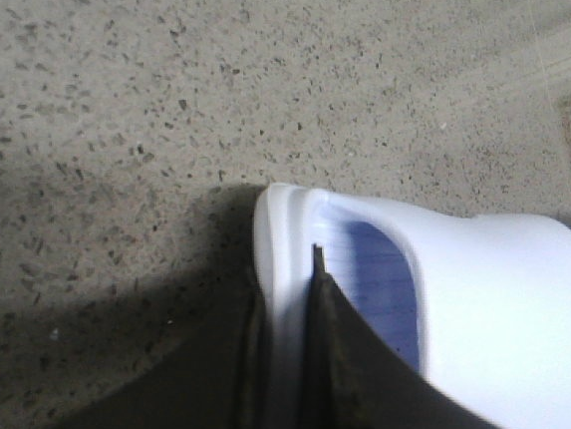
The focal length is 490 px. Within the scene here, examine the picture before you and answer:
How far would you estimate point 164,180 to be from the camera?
0.447 ft

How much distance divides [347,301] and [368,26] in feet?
0.52

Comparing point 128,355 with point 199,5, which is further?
point 199,5

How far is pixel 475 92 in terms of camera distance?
0.28 meters

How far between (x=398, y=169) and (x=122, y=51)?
0.12 m

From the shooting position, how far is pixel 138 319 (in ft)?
0.41

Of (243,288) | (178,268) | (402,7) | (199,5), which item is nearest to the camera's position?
(243,288)

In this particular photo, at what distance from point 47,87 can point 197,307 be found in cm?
6.8

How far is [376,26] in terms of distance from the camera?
224 millimetres

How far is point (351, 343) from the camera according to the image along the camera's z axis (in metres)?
0.09

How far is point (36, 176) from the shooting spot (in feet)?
0.38

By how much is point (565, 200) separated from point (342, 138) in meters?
0.23

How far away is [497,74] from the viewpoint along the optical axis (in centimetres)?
30.8

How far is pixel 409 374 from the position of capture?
7.8 cm

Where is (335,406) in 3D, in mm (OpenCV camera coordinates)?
(7, 28, 72)

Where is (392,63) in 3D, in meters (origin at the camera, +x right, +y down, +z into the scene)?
(0.050, -0.071, 0.227)

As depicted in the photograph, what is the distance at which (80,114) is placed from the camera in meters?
0.12

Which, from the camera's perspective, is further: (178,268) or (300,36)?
(300,36)

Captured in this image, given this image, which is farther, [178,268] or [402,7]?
[402,7]

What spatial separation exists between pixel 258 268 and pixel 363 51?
13.0cm

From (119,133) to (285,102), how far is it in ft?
0.21

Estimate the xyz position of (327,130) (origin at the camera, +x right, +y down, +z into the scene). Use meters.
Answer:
(0.016, -0.032, 0.186)

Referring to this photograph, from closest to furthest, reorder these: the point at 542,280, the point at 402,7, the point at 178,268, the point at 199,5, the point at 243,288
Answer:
the point at 243,288 < the point at 178,268 < the point at 199,5 < the point at 542,280 < the point at 402,7
